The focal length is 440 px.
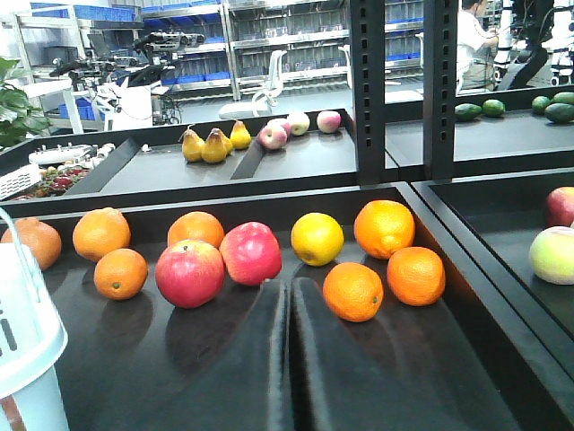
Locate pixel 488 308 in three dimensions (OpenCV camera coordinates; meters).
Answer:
(0.204, 0.105, 0.451)

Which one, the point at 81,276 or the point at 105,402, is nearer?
the point at 105,402

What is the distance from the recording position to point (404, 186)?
31.52 inches

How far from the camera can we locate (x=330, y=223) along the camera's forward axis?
67.7 centimetres

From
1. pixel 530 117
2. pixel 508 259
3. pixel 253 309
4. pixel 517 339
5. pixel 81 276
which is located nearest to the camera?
pixel 253 309

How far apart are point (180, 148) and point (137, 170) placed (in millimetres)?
234

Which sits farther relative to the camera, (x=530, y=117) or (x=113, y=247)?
(x=530, y=117)

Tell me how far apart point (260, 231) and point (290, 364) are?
55.1cm

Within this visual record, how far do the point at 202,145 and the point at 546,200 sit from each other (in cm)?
91.5

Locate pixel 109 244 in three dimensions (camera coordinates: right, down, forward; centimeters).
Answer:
(-29.4, 7.0, 76.0)

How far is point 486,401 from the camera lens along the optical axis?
42.8cm

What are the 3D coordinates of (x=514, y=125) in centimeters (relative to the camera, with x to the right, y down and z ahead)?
(68.4, -23.3, 133.9)

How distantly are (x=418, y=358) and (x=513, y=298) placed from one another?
0.118m

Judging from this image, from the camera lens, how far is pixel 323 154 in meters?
1.273

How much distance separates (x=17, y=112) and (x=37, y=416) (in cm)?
232.0

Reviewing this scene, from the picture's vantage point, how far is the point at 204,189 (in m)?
0.920

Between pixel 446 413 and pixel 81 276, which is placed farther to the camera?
pixel 81 276

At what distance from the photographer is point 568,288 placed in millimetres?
578

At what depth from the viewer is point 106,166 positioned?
1296 millimetres

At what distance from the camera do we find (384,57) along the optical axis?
768 millimetres

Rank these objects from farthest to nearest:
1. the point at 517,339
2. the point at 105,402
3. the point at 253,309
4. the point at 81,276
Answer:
the point at 81,276 > the point at 105,402 > the point at 517,339 > the point at 253,309

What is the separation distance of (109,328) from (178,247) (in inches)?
5.43

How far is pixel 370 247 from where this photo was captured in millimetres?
673
